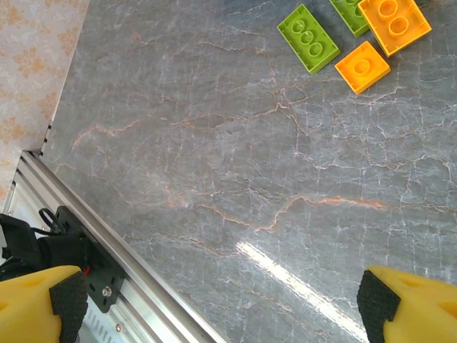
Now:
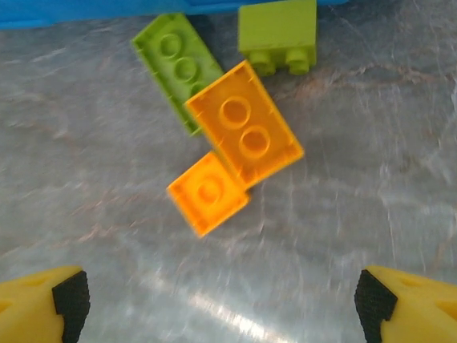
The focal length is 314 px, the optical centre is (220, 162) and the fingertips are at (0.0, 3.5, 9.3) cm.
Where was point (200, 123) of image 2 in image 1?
[363, 17]
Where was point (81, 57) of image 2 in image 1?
[280, 4]
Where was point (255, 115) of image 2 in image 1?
[400, 9]
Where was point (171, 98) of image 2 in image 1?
[342, 14]
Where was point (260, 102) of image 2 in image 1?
[404, 0]
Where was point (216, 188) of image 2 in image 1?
[367, 65]
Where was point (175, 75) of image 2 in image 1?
[346, 1]
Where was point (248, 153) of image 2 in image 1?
[393, 33]
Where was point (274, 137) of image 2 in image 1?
[411, 21]
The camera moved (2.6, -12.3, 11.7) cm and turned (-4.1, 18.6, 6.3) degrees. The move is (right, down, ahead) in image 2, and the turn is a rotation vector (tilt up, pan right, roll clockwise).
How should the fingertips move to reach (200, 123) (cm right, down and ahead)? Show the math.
In image 1: (363, 17)
Lens distortion: small
With the camera's turn undone = (363, 17) rotated by (4.1, -18.6, -6.3) degrees = (239, -7)
Disparity in y = -7 - 123 = -130 px
Pixels from centre = -7 - 162 = -169 px
Depth = (focal length * move down - pixels from centre * move ahead) / disparity = (314 * (-12.3) - (-169) * 11.7) / (-130) = (-3862.2 - (-1977.3)) / (-130) = -1884.9 / (-130) = 14.5 cm
Right of the camera = (x - centre x) * depth / focal length = (200 - 220) * 14.5 / 314 = -0.9 cm
Down from the camera = (y - centre y) * depth / focal length = (123 - 162) * 14.5 / 314 = -1.8 cm
From the fingertips = (right, down, depth) - fingertips = (-0.9, -1.8, 14.5) - (0.0, 3.5, 9.3) = (-0.9, -5.3, 5.2) cm
Would the fingertips close on that exact spot? no
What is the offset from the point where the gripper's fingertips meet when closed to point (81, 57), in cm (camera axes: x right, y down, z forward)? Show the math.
In image 1: (280, 4)
Lens distortion: small
With the camera's turn undone = (280, 4) rotated by (4.1, -18.6, -6.3) degrees = (158, -26)
Disparity in y = -26 - 57 = -83 px
Pixels from centre = -26 - 162 = -188 px
Depth = (focal length * move down - pixels from centre * move ahead) / disparity = (314 * (-12.3) - (-188) * 11.7) / (-83) = (-3862.2 - (-2199.6)) / (-83) = -1662.6 / (-83) = 20.0 cm
Right of the camera = (x - centre x) * depth / focal length = (81 - 220) * 20.0 / 314 = -8.9 cm
Down from the camera = (y - centre y) * depth / focal length = (57 - 162) * 20.0 / 314 = -6.7 cm
From the fingertips = (right, down, depth) - fingertips = (-8.9, -6.7, 20.0) - (0.0, 3.5, 9.3) = (-8.9, -10.2, 10.7) cm
Would the fingertips close on that exact spot? no
